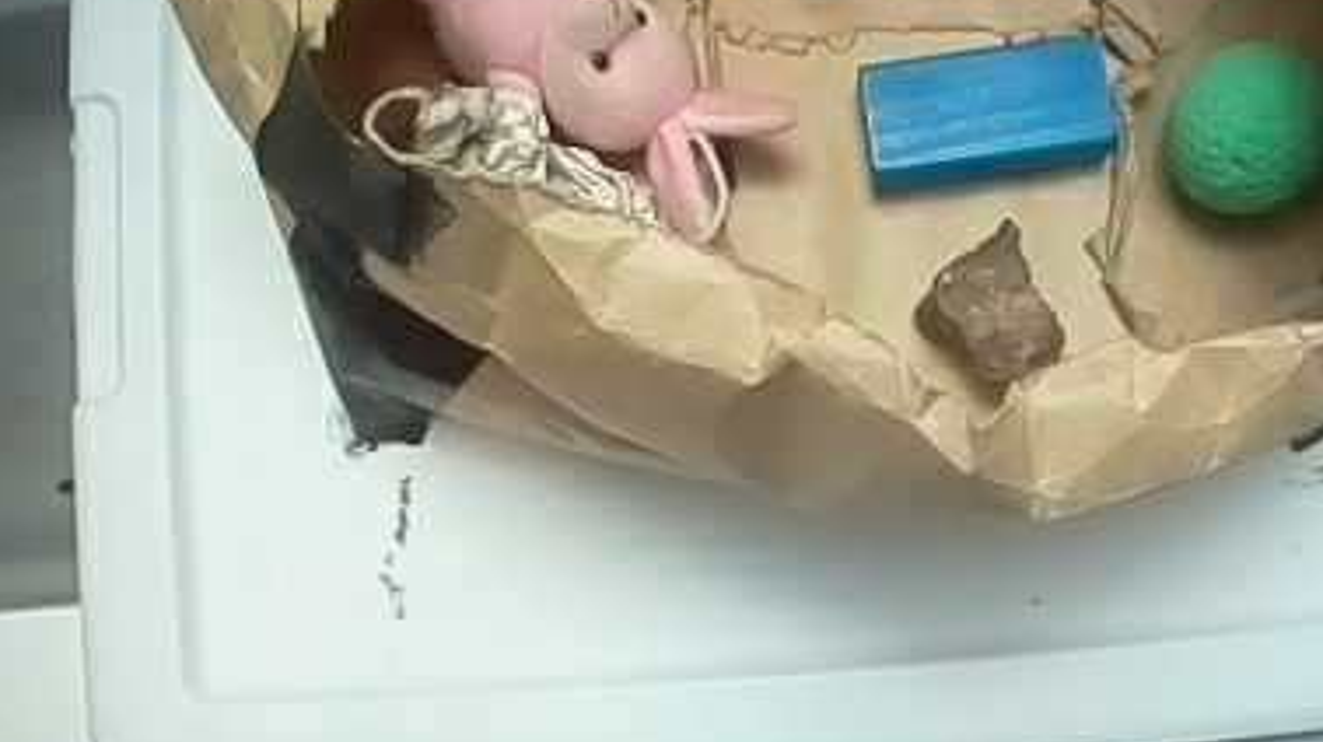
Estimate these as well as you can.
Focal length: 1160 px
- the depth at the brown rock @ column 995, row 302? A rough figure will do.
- 27 cm
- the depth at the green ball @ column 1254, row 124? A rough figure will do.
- 26 cm
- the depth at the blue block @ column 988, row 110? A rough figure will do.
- 29 cm
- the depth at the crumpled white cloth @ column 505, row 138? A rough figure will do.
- 26 cm
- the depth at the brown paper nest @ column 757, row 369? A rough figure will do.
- 19 cm
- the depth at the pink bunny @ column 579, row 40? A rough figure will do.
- 26 cm
